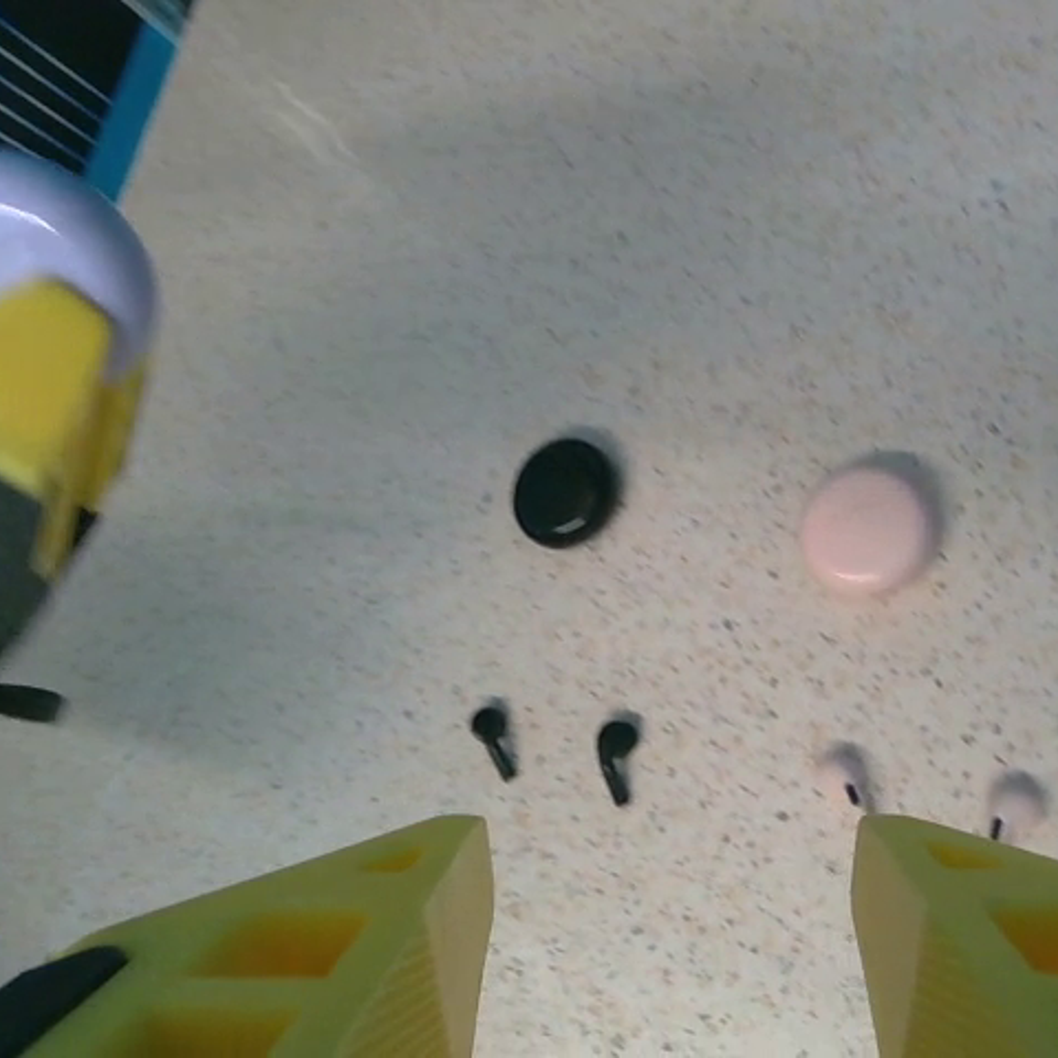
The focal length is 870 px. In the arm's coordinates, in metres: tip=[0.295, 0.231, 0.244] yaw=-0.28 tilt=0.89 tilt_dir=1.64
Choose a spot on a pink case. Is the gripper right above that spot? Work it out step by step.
Pink case: pixel (871, 530)
Going straight down, the gripper lands at: (940, 857)
Gap right in the picture ≈ -0.009 m
Gap up in the picture ≈ 0.111 m
Picture right, in the arm's axes = (cos(yaw), sin(yaw)) = (cos(-0.28), sin(-0.28)) = (0.961, -0.276)
Picture up, in the arm's axes = (-sin(yaw), cos(yaw)) = (0.276, 0.961)
Move = gap right × picture right + gap up × picture up = -0.009 × (0.961, -0.276) + 0.111 × (0.276, 0.961) = (0.022, 0.109) m
Goal = tip + move = (0.295, 0.231) + (0.022, 0.109) = (0.317, 0.340) m
Distance to move = √(0.022² + 0.109²) = 0.111 m
Lined up (within 0.02 m)? 0.111 ≥ 0.02, so no
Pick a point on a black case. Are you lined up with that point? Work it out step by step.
Black case: pixel (565, 490)
Going straight down, the gripper lands at: (940, 857)
Gap right in the picture ≈ -0.134 m
Gap up in the picture ≈ 0.149 m
Picture right, in the arm's axes = (cos(yaw), sin(yaw)) = (cos(-0.28), sin(-0.28)) = (0.961, -0.276)
Picture up, in the arm's axes = (-sin(yaw), cos(yaw)) = (0.276, 0.961)
Move = gap right × picture right + gap up × picture up = -0.134 × (0.961, -0.276) + 0.149 × (0.276, 0.961) = (-0.088, 0.180) m
Goal = tip + move = (0.295, 0.231) + (-0.088, 0.180) = (0.207, 0.411) m
Distance to move = √((-0.088)² + 0.180²) = 0.200 m
Lined up (within 0.02 m)? 0.200 ≥ 0.02, so no
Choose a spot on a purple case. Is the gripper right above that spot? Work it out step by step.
Purple case: pixel (29, 221)
Going straight down, the gripper lands at: (940, 857)
Gap right in the picture ≈ -0.125 m
Gap up in the picture ≈ 0.117 m
Picture right, in the arm's axes = (cos(yaw), sin(yaw)) = (cos(-0.28), sin(-0.28)) = (0.961, -0.276)
Picture up, in the arm's axes = (-sin(yaw), cos(yaw)) = (0.276, 0.961)
Move = gap right × picture right + gap up × picture up = -0.125 × (0.961, -0.276) + 0.117 × (0.276, 0.961) = (-0.088, 0.147) m
Goal = tip + move = (0.295, 0.231) + (-0.088, 0.147) = (0.207, 0.378) m
Distance to move = √((-0.088)² + 0.147²) = 0.171 m
Lined up (within 0.02 m)? 0.171 ≥ 0.02, so no
